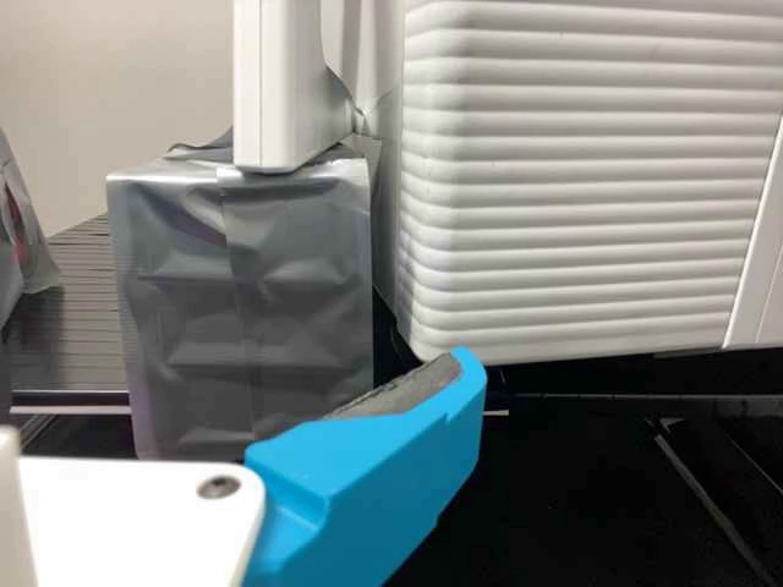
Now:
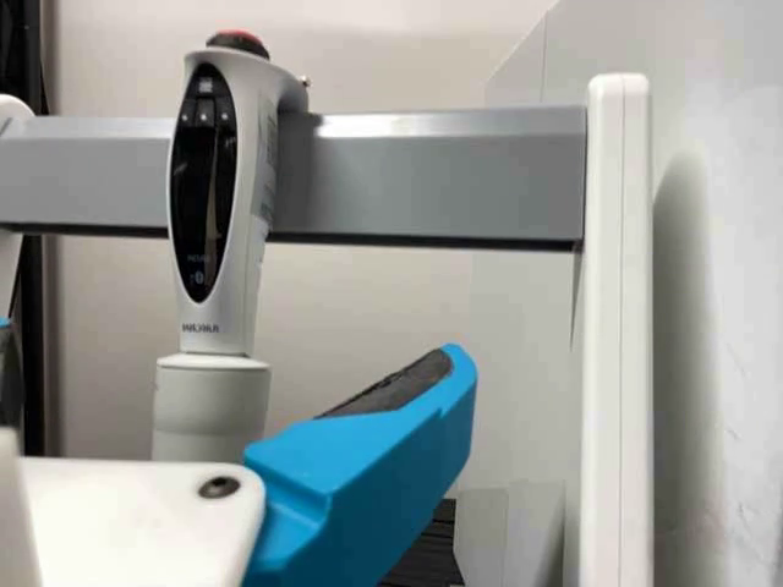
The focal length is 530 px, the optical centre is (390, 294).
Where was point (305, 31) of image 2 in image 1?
out of view
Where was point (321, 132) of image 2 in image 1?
out of view
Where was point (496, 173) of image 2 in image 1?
out of view
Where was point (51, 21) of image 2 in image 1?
out of view
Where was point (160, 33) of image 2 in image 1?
out of view
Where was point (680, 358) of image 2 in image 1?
out of view
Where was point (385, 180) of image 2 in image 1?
out of view
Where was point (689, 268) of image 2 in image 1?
out of view
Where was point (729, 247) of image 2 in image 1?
out of view
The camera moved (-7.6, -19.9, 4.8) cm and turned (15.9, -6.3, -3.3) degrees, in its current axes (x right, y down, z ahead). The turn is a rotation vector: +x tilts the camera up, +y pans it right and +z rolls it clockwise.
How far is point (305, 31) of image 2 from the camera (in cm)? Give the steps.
In image 1: out of view, so can't triangulate
Depth by eye: about 85.3 cm
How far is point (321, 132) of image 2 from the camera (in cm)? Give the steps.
In image 1: out of view, so can't triangulate
Depth by eye: about 20.4 cm
